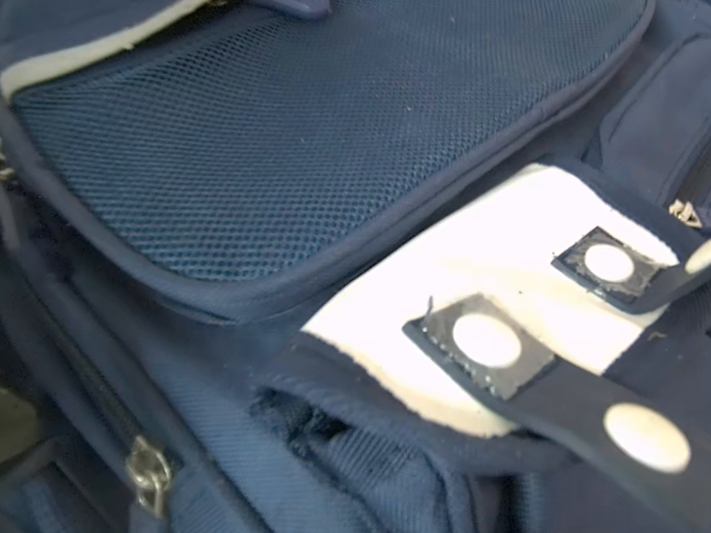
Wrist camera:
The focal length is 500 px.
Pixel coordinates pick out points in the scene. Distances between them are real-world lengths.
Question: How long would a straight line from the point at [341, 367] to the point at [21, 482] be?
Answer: It comes to 8.6 centimetres.

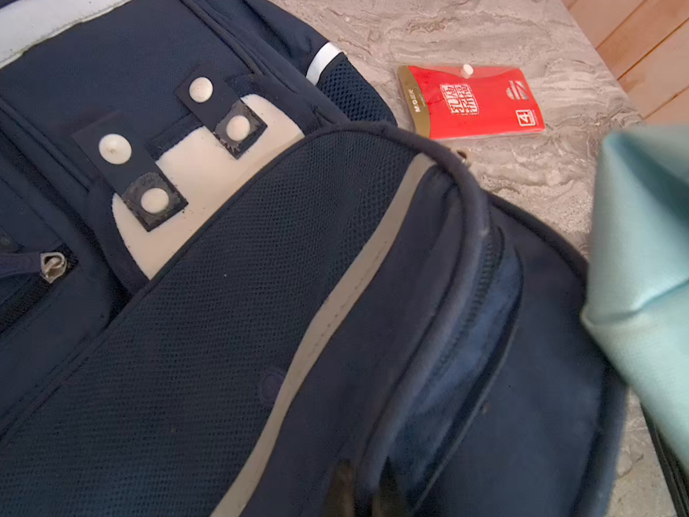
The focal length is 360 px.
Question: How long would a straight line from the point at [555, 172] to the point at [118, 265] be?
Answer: It comes to 41.3 centimetres.

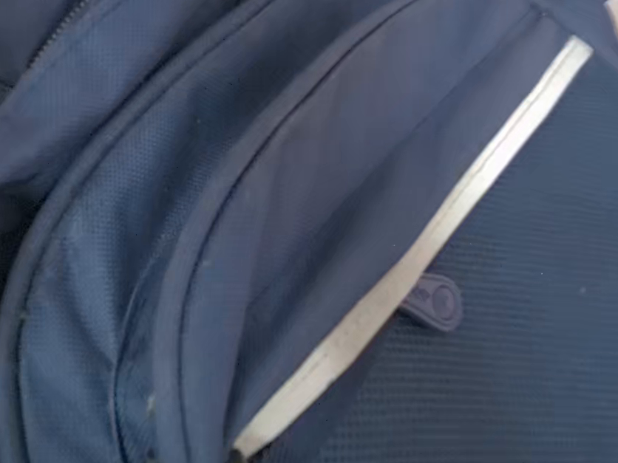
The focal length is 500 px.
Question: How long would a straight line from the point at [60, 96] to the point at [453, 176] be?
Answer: It comes to 11.1 centimetres.

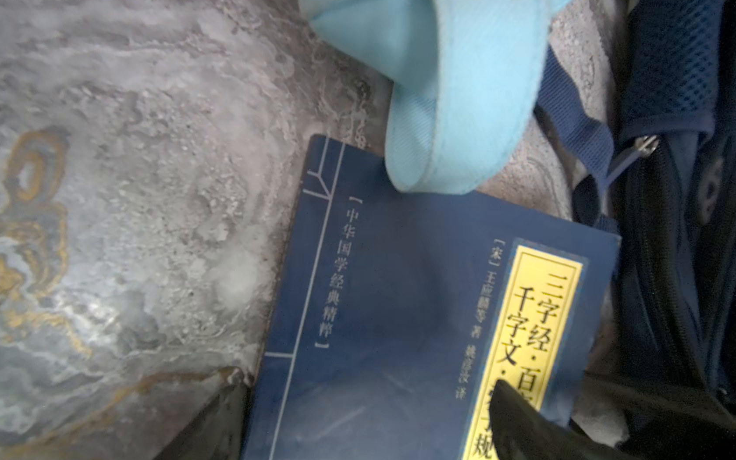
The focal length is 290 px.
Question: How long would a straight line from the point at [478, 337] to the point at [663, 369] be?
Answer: It comes to 13.2 centimetres.

